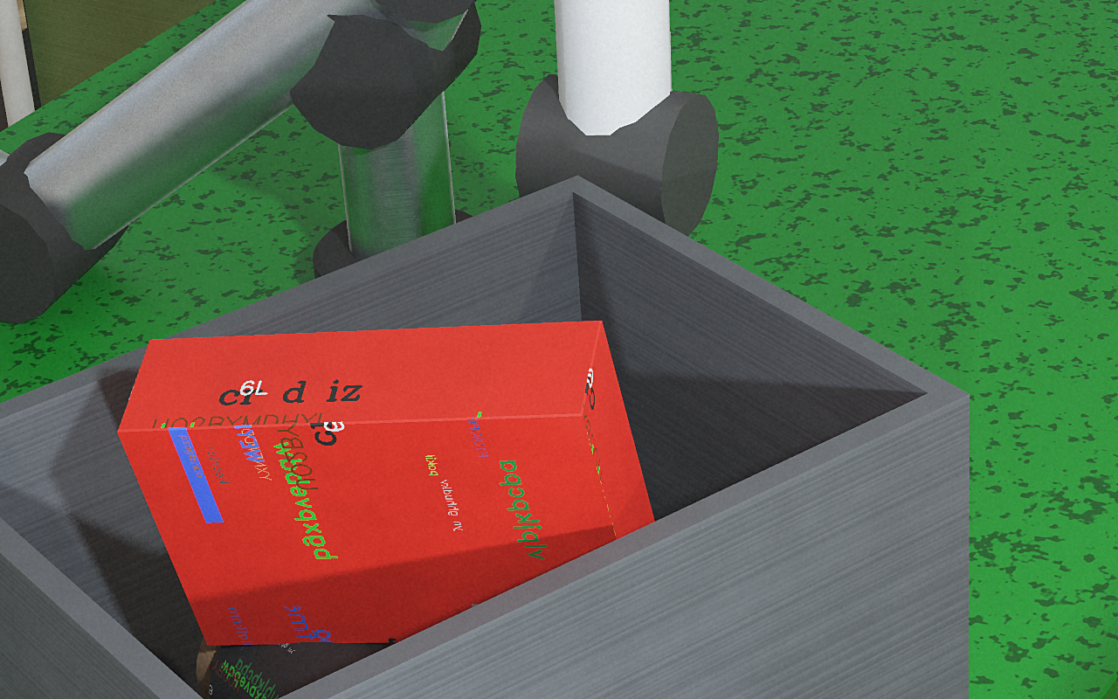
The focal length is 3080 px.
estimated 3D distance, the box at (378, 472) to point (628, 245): 28cm
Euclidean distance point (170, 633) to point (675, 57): 84cm
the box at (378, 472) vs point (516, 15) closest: the box at (378, 472)
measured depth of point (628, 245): 157cm
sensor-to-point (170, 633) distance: 155cm
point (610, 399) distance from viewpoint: 135cm
